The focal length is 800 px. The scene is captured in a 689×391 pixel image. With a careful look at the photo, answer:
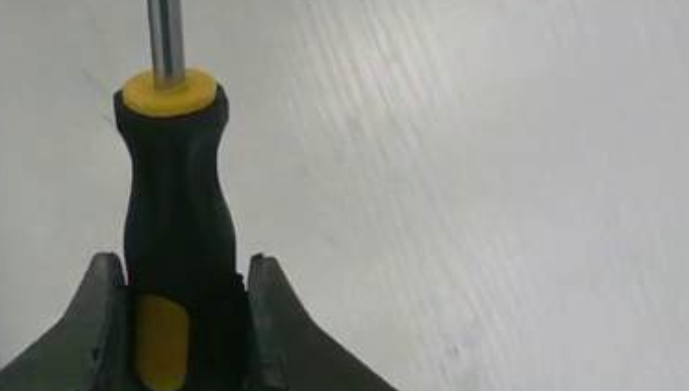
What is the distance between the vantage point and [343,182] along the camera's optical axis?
361 mm

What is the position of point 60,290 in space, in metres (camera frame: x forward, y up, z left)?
(0.359, -0.045, 0.133)

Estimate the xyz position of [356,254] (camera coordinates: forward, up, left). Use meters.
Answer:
(0.370, -0.027, -0.004)

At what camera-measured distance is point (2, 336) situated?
1.188 feet

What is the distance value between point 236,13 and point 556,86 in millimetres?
140

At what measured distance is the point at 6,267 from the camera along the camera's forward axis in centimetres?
35.3

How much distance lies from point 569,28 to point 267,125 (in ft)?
0.44

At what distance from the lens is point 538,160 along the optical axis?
369mm

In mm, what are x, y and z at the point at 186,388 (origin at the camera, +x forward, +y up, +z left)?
(132, -32, 27)

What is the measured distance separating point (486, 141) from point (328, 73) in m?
0.07

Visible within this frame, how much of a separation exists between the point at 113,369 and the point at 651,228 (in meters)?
0.34

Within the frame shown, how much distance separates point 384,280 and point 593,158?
10.5 centimetres

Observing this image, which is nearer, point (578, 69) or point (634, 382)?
point (578, 69)

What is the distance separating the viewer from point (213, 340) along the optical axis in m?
0.13

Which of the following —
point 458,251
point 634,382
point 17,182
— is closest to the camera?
point 17,182

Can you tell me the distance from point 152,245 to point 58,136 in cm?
24.0

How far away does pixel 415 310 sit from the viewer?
381 millimetres

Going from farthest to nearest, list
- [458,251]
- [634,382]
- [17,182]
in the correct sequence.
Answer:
[634,382], [458,251], [17,182]

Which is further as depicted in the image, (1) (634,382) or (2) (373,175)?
(1) (634,382)

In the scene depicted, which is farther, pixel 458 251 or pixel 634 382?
pixel 634 382

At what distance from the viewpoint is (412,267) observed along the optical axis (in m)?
0.38

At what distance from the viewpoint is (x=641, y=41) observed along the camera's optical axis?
1.182 ft

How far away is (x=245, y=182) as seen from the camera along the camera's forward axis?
356mm
